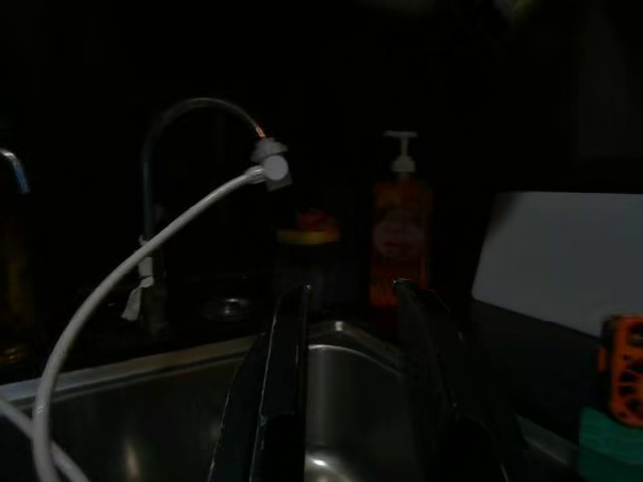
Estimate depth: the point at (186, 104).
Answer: Around 47 centimetres
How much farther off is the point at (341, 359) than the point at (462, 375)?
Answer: Around 51 centimetres
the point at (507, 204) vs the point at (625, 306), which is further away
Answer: The point at (507, 204)
